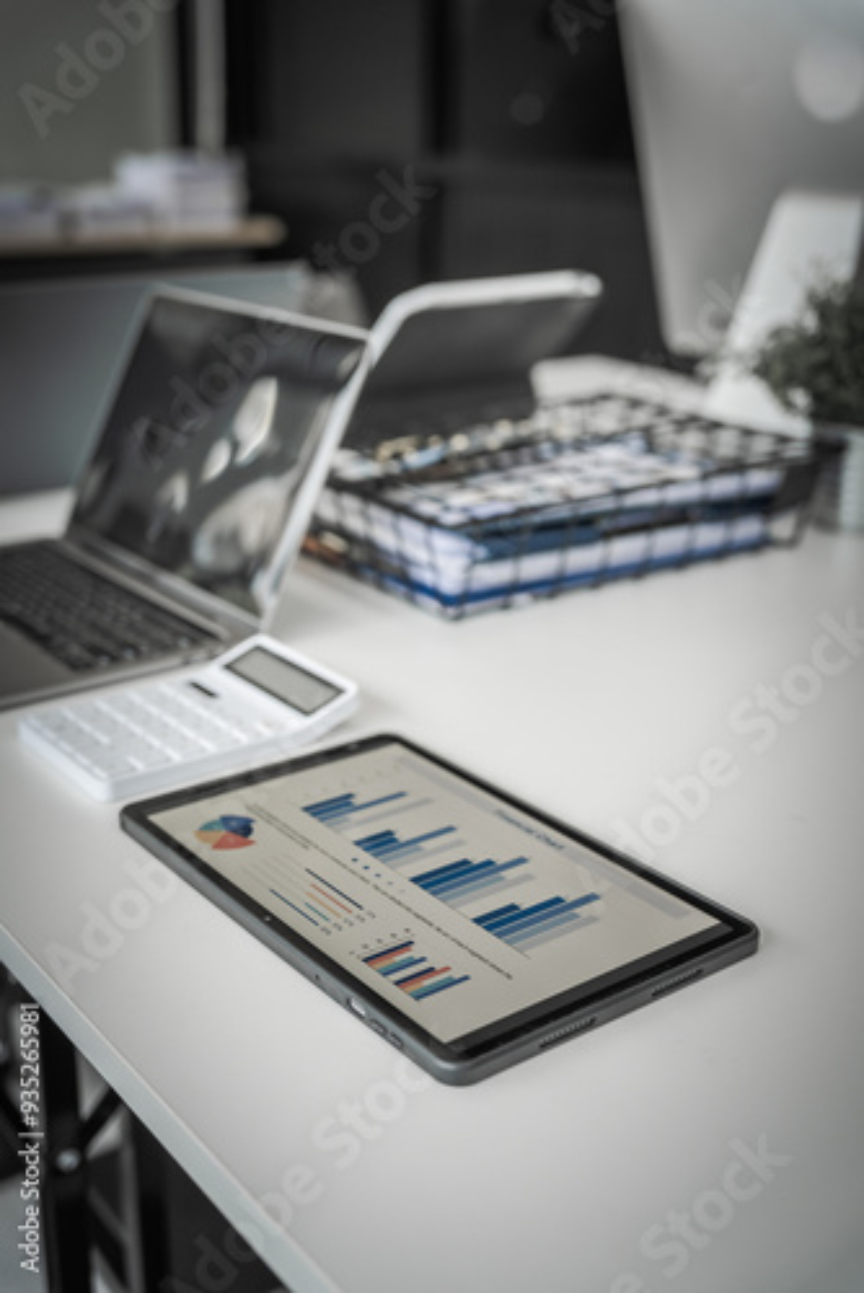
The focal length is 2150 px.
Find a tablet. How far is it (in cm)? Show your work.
Pixel: (438, 901)
Endpoints: (128, 808), (748, 952)
Size in the image = sqrt((748 - 128)^2 + (952 - 808)^2) = 637 px
Real size ≈ 27.9 cm
Distance from the camera = focal length * real size / size in the image = 2150 * 27.9 / 637 = 94.2 cm
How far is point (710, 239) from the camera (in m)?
1.617
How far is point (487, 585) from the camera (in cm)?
127.1
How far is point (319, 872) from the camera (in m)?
0.961
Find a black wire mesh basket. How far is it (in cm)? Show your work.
Pixel: (560, 500)
Endpoints: (311, 531), (813, 474)
Size in the image = sqrt((813 - 311)^2 + (531 - 474)^2) = 505 px
Real size ≈ 31.5 cm
Distance from the camera = focal length * real size / size in the image = 2150 * 31.5 / 505 = 134.1 cm
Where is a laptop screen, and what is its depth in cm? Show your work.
Pixel: (213, 440)
Endpoints: (159, 565), (272, 311)
Size in the image = sqrt((272 - 159)^2 + (565 - 311)^2) = 278 px
Real size ≈ 16.8 cm
Distance from the camera = focal length * real size / size in the image = 2150 * 16.8 / 278 = 129.9 cm
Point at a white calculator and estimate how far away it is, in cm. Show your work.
Pixel: (190, 720)
Endpoints: (40, 753), (355, 686)
Size in the image = sqrt((355 - 40)^2 + (753 - 686)^2) = 322 px
Real size ≈ 16.4 cm
Distance from the camera = focal length * real size / size in the image = 2150 * 16.4 / 322 = 109.5 cm
